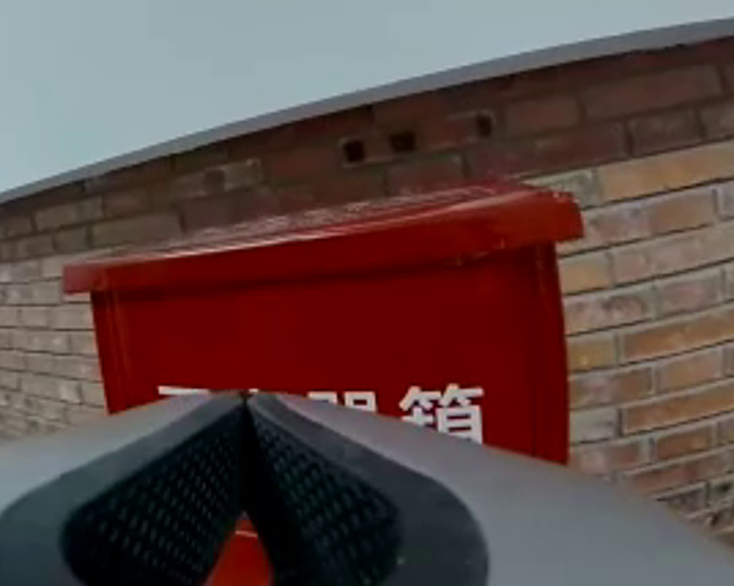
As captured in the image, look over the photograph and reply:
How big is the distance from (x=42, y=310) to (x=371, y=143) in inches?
32.30

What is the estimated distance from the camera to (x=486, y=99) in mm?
559

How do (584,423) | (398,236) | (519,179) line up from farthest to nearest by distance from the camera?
(584,423), (519,179), (398,236)

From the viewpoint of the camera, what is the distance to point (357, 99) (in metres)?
0.488

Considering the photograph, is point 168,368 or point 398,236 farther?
point 168,368

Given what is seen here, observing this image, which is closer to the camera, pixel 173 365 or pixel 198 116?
pixel 173 365

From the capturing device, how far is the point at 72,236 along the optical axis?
723mm

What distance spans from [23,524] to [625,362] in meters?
0.723

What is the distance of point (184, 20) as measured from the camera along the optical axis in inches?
18.09

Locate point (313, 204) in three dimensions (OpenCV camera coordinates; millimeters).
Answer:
(-80, -136, 630)

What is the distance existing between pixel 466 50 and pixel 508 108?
0.154m

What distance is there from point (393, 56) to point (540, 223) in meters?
0.335

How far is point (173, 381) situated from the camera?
274 mm

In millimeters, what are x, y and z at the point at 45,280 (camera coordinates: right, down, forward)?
(-710, 10, 763)

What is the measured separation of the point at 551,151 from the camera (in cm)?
56.5

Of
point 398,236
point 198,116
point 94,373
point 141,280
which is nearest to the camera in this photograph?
point 398,236

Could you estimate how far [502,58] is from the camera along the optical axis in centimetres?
43.2

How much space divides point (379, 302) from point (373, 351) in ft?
0.095

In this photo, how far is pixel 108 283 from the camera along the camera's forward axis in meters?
0.263

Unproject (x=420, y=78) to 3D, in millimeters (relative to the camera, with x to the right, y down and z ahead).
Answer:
(72, -245, 448)

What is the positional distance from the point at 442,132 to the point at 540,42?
0.194 metres

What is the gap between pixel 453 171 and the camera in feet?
1.937

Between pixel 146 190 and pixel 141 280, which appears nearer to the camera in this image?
pixel 141 280
